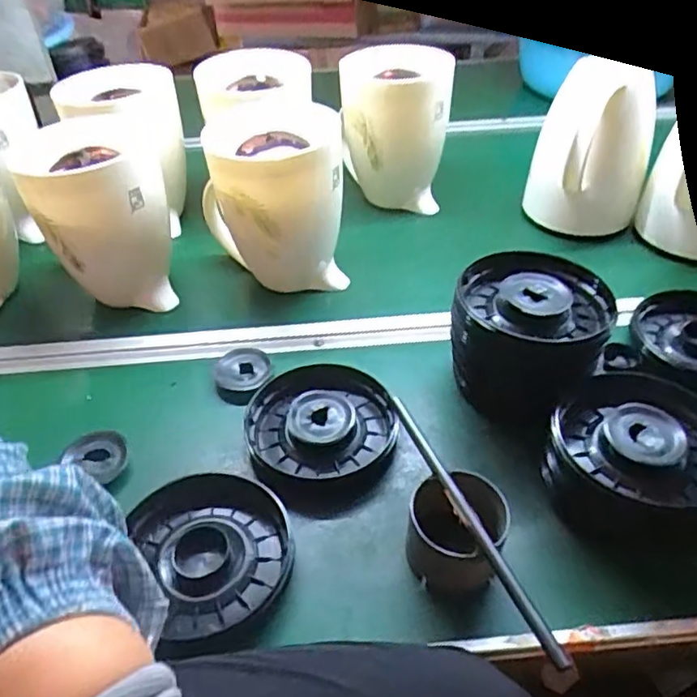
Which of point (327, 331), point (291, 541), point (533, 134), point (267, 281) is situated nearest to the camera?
point (291, 541)

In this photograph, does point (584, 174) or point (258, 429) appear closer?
point (258, 429)

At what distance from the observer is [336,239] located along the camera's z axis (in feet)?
2.350

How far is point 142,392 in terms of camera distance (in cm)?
61.9

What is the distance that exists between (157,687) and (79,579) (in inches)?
2.11

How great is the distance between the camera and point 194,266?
0.744 metres

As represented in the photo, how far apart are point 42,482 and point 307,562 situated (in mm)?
292

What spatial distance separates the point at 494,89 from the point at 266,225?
791 millimetres

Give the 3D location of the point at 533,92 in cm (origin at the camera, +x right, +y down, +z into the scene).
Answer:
(38.8, -53.5, 127.4)

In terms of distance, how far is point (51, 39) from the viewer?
80.1 centimetres

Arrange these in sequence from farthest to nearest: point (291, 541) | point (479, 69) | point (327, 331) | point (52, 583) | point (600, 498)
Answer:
point (479, 69)
point (327, 331)
point (600, 498)
point (291, 541)
point (52, 583)

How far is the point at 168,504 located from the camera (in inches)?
19.89

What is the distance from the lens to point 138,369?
634mm

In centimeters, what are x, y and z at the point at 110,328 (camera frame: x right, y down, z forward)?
(-25.8, -2.2, 66.1)

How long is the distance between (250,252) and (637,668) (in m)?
0.566

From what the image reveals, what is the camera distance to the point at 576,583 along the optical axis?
1.616 feet

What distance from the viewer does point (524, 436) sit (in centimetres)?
55.3

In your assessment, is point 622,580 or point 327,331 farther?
point 327,331

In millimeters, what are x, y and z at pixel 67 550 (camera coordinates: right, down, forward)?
(-109, 78, 235)

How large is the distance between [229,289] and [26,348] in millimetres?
225

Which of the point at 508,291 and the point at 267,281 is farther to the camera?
the point at 267,281

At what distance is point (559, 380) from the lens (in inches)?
20.99

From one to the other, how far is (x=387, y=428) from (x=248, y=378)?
0.502ft
